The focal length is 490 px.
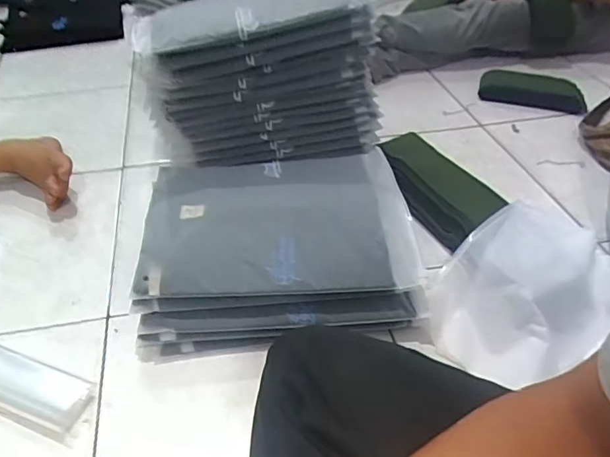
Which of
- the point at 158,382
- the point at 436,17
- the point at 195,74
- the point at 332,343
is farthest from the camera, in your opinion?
the point at 436,17

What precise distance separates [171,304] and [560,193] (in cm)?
76.9

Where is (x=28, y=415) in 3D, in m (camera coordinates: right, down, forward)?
(-0.340, 0.230, 0.584)

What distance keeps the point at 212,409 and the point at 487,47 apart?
114.6cm

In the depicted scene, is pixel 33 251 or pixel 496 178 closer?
pixel 33 251

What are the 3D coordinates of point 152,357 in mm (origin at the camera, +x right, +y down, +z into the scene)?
(-209, 177, 661)

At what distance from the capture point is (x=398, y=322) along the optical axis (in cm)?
68.9

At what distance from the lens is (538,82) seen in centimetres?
128.2

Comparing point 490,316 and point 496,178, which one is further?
point 496,178

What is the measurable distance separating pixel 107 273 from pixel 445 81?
0.98m

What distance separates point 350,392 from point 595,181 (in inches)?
30.88

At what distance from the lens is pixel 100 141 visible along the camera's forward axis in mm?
1115

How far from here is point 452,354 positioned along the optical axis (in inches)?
26.59

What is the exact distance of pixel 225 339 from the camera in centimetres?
67.0

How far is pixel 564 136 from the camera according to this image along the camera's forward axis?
1128mm

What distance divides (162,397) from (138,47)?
0.53m

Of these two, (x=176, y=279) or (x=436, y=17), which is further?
(x=436, y=17)

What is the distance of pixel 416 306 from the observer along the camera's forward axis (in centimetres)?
69.1

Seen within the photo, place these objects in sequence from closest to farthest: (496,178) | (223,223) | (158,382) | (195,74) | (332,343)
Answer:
(332,343), (158,382), (223,223), (195,74), (496,178)

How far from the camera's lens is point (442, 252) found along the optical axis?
81.2 cm

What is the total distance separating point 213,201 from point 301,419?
391mm

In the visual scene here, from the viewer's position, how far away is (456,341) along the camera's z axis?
685 mm

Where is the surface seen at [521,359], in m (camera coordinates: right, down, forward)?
(0.279, 0.170, 0.656)
